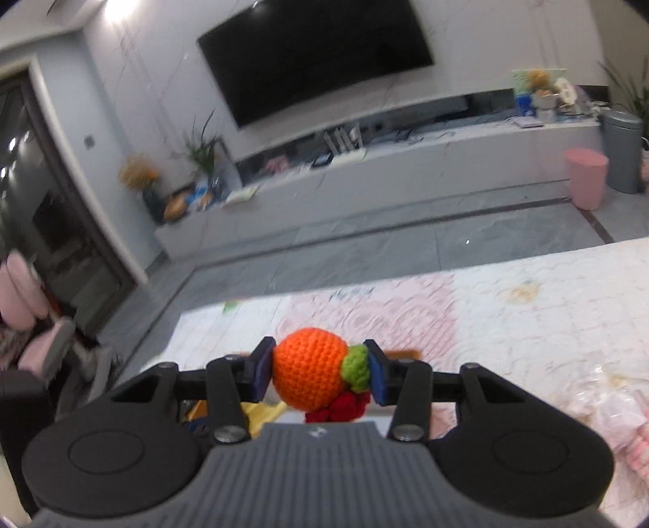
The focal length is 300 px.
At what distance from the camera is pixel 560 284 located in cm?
34.1

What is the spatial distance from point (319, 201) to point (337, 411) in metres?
1.62

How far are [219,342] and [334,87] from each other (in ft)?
4.63

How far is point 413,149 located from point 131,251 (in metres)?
2.19

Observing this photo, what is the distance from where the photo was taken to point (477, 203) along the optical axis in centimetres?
131.8

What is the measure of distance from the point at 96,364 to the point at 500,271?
179.1 centimetres

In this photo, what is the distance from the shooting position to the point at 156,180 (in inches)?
82.61

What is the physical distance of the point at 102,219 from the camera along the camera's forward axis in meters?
1.89

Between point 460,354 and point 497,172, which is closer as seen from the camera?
point 460,354

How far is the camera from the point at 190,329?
1.976 feet

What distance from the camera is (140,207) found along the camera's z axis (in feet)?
7.26

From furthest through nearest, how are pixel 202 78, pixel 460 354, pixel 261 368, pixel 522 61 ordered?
pixel 202 78 → pixel 522 61 → pixel 460 354 → pixel 261 368

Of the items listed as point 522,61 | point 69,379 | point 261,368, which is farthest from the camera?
point 69,379

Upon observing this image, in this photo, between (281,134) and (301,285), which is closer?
(301,285)

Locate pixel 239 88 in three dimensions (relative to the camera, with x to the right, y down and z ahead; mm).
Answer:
(-467, -1062, 1479)

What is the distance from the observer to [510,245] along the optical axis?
3.288 feet

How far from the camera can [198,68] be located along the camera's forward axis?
4.941ft

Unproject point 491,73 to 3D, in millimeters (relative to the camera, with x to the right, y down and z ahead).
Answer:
(910, -1063, 1170)

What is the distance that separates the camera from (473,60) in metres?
1.16

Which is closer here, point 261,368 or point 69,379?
point 261,368

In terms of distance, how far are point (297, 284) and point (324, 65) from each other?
3.703 feet

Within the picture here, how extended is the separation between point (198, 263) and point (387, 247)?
135.9cm

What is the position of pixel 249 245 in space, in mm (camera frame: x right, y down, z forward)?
(-457, -178, 1912)
